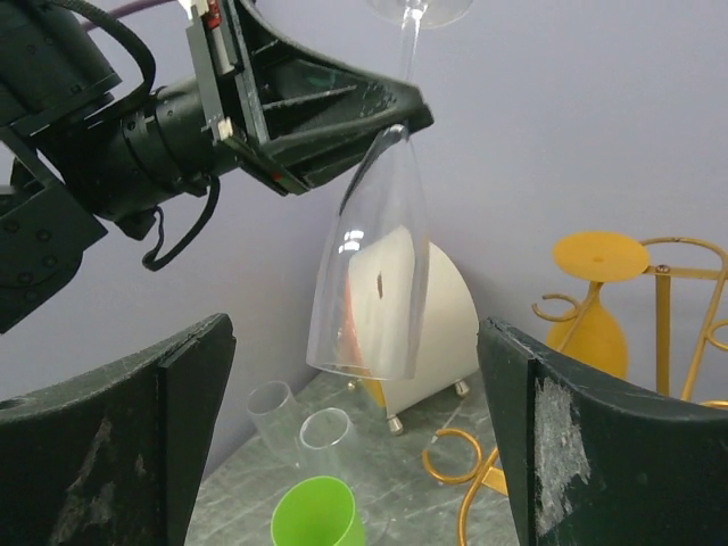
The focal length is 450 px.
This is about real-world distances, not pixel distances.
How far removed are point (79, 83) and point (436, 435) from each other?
0.62 m

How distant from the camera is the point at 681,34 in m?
0.42

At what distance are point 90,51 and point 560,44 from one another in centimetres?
46.2

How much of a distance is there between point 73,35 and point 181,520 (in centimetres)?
23.3

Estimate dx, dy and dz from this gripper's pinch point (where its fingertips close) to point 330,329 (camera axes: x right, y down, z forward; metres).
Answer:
(-0.016, 0.010, 0.053)

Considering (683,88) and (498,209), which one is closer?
(683,88)

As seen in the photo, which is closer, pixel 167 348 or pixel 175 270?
pixel 167 348

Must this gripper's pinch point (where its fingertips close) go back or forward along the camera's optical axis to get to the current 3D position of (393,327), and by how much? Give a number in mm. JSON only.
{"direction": "forward", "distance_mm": 48}

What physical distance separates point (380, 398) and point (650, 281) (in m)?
0.39

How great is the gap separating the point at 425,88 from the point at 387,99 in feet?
1.43

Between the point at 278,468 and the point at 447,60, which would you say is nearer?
the point at 447,60

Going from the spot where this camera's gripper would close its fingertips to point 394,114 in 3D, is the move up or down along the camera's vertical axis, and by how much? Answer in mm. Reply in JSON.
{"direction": "up", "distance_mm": 94}

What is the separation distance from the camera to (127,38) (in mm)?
217

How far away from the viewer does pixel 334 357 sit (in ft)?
0.65

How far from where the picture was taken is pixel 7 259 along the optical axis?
0.22 metres

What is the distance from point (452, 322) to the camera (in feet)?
2.03

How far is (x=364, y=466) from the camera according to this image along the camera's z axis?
655 millimetres

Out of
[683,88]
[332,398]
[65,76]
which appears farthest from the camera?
[332,398]

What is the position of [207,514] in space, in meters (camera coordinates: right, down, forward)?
(-0.241, 0.358, 0.647)

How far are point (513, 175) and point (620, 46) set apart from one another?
195 millimetres

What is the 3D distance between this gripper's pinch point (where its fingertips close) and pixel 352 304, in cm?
5.1

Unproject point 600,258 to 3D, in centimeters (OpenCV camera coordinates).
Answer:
(19.5, -0.9, 38.0)

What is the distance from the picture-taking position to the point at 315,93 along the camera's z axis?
8.84 inches

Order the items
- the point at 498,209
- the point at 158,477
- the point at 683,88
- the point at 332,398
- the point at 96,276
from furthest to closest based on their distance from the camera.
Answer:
the point at 332,398 → the point at 498,209 → the point at 96,276 → the point at 683,88 → the point at 158,477

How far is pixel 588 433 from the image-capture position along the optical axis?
2.98 inches

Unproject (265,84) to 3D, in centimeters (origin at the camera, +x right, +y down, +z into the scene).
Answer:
(-5.5, -9.5, 22.9)

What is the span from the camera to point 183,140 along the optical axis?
241 mm
